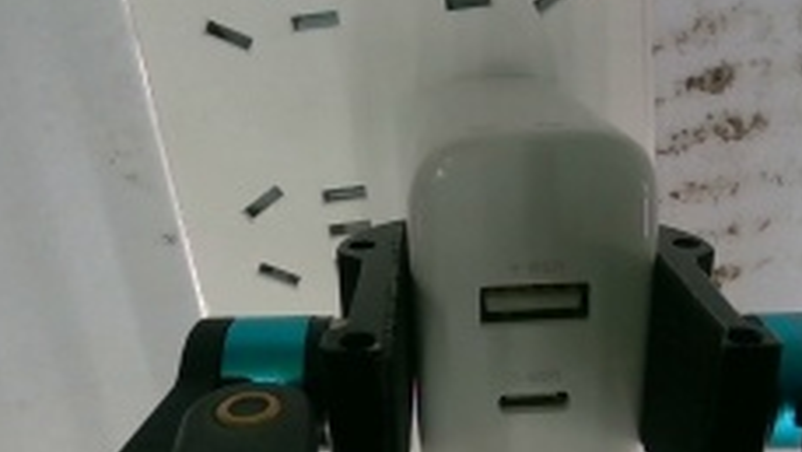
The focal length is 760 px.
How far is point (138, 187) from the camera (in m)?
0.161
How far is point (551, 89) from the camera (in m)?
0.129
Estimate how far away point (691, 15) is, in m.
0.155
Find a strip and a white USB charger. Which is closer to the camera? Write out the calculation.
Strip: pixel (281, 61), depth ≈ 12.6 cm
White USB charger: pixel (534, 341), depth ≈ 9.6 cm
Comparison: 9.6 < 12.6
Closer: white USB charger
